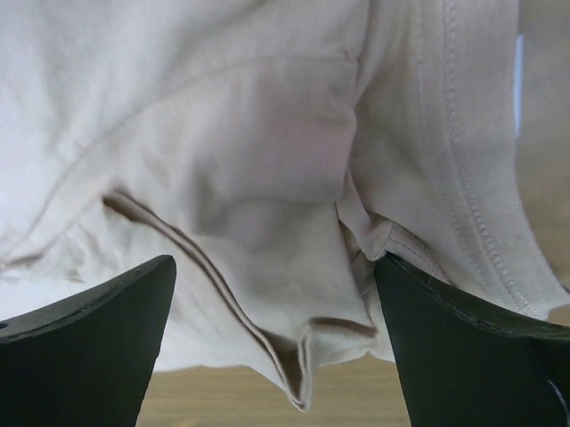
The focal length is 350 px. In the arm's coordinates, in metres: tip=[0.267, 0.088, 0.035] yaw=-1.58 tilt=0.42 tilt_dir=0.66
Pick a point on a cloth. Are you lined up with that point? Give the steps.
Cloth: at (273, 142)
Where the gripper would land: (274, 261)
Gap right in the image: about 0.001 m
Gap up in the image: about 0.051 m
Image right, in the arm's axes = (cos(yaw), sin(yaw)) = (cos(-1.58), sin(-1.58)) = (-0.009, -1.000)
Image up, in the arm's axes = (-sin(yaw), cos(yaw)) = (1.000, -0.009)
Move = gap right * image right + gap up * image up = 0.001 * (-0.009, -1.000) + 0.051 * (1.000, -0.009) = (0.051, -0.001) m
Goal = tip + move = (0.267, 0.088) + (0.051, -0.001) = (0.318, 0.087) m
Distance to move = sqrt(0.051^2 + (-0.001)^2) = 0.051 m
Lined up (within 0.02 m)? 0.051 >= 0.02, so no
